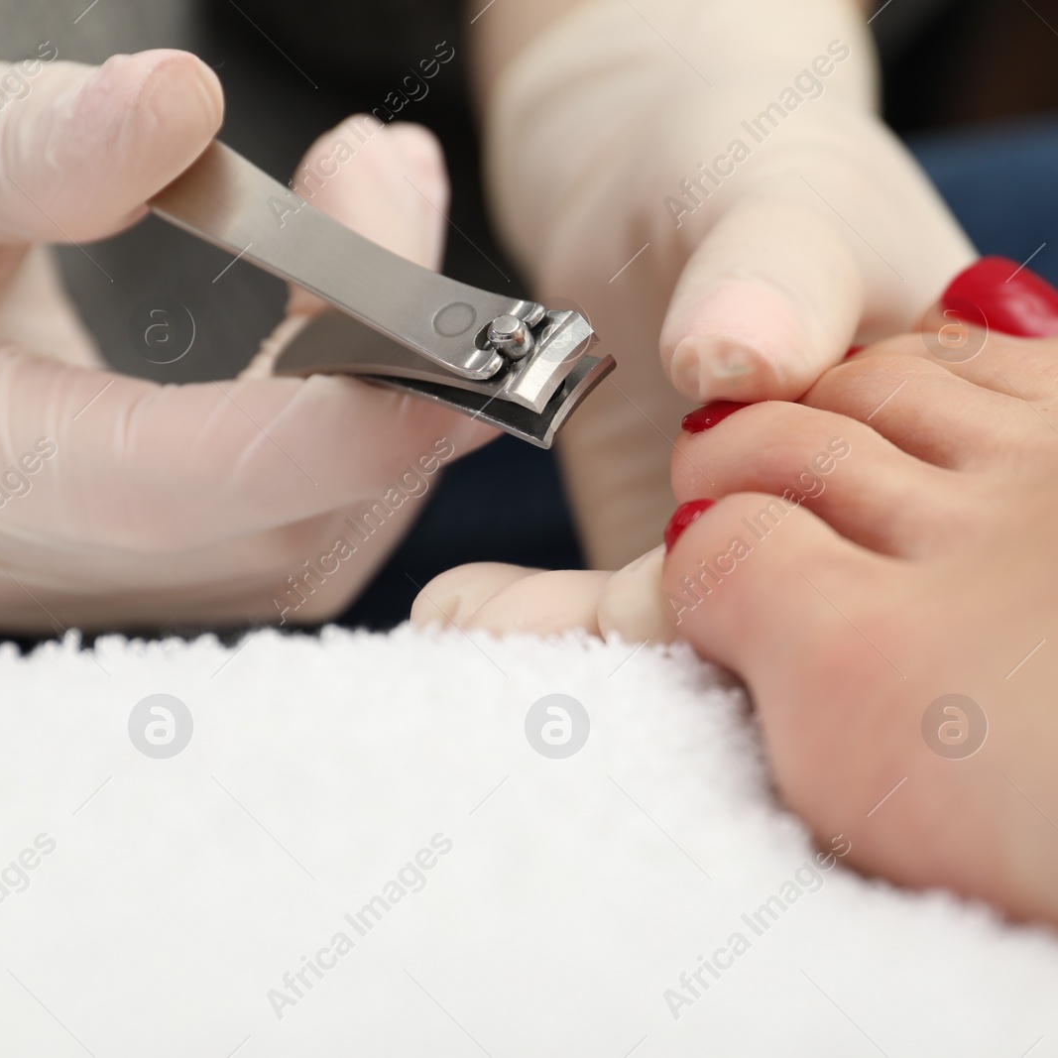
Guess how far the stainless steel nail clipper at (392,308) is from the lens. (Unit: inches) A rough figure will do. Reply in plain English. By my estimate, the stainless steel nail clipper at (392,308) is 7 inches from the camera.
